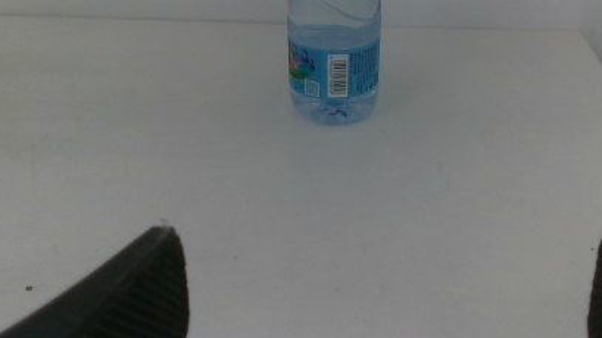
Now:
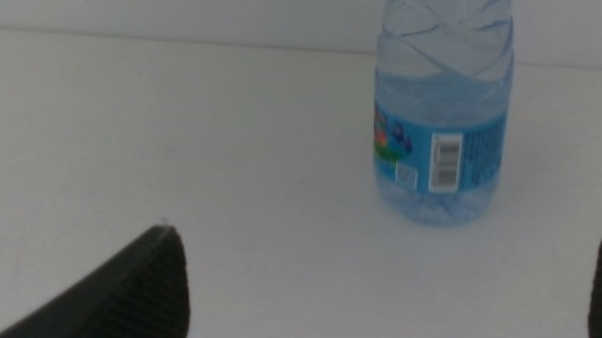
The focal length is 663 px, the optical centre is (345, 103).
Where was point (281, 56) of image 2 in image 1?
[213, 26]
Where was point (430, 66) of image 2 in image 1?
[324, 9]
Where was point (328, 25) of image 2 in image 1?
[250, 0]
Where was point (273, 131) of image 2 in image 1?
[212, 75]
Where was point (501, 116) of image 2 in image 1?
[375, 43]
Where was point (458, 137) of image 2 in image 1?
[345, 56]
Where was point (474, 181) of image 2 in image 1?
[359, 90]
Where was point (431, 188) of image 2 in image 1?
[330, 95]
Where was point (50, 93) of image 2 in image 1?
[28, 57]
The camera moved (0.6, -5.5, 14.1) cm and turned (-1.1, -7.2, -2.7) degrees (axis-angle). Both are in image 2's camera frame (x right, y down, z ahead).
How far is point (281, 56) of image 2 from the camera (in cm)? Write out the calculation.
In image 1: (213, 26)
Lens distortion: small
With the camera's turn undone = (213, 26) rotated by (1.1, 7.2, 2.7) degrees = (302, 10)
Shift in y = 10 - 56 = -46 px
Pixels from centre = 10 - 103 = -93 px
Depth = (focal length · move down - pixels from centre · move ahead) / shift = (663 · (-5.5) - (-93) · 14.1) / (-46) = (-3646.5 - (-1311.3)) / (-46) = -2335.2 / (-46) = 50.8 cm
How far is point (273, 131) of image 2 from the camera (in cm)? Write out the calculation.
In image 1: (212, 75)
Lens distortion: small
With the camera's turn undone = (212, 75) rotated by (1.1, 7.2, 2.7) degrees = (299, 59)
Shift in y = 59 - 131 = -72 px
Pixels from centre = 59 - 103 = -44 px
Depth = (focal length · move down - pixels from centre · move ahead) / shift = (663 · (-5.5) - (-44) · 14.1) / (-72) = (-3646.5 - (-620.4)) / (-72) = -3026.1 / (-72) = 42.0 cm
